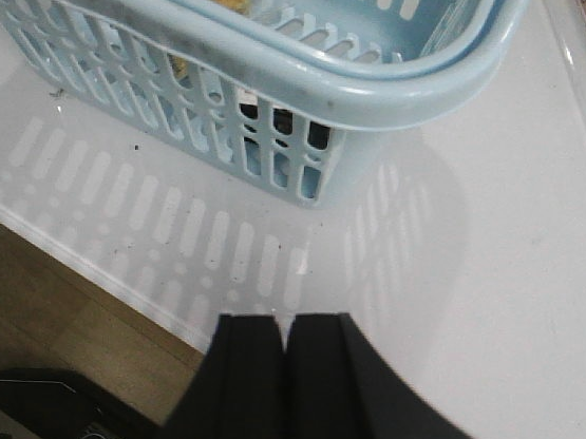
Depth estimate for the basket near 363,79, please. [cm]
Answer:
18.1
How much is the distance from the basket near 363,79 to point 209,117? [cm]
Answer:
12.8
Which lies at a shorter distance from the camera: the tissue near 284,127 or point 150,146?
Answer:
tissue near 284,127
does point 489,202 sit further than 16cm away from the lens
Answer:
Yes
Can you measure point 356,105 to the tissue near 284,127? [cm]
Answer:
8.7
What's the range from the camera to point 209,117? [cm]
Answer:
28.7
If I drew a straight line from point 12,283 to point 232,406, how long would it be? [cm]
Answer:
117.9
